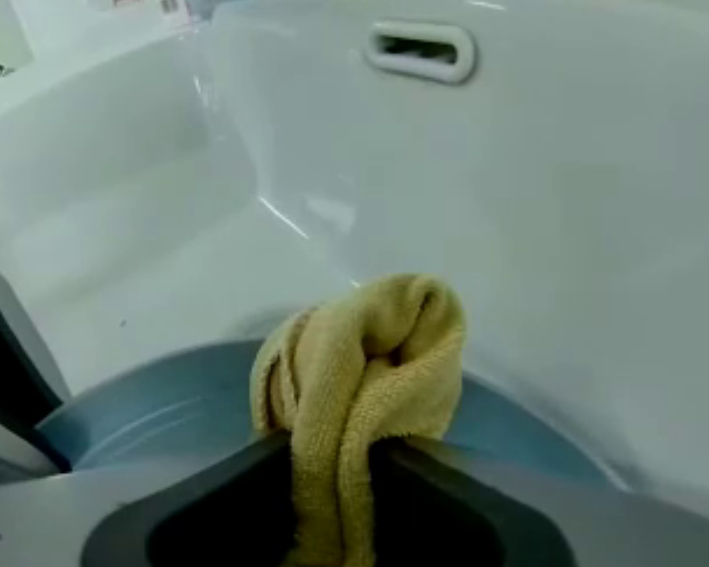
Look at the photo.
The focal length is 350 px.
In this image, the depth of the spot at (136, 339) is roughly 18 cm.
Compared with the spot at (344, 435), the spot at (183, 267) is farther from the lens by 13 cm.
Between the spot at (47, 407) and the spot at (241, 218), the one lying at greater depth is the spot at (241, 218).
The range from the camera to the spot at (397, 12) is 11 cm.
